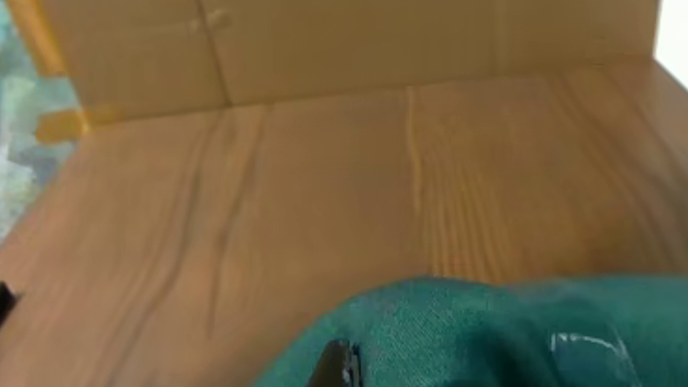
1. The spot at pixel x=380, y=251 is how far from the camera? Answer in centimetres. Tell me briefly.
The depth is 56.7 cm.
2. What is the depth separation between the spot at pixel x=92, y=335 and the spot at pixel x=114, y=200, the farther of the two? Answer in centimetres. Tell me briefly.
It's 17.8 cm deeper.
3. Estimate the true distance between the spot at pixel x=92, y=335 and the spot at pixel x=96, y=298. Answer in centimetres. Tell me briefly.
Looks like 4.9 cm.
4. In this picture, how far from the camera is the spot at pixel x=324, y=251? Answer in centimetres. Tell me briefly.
I'd estimate 58.2 cm.
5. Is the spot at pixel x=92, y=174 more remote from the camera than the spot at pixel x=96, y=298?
Yes
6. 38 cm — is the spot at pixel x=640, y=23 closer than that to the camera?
No
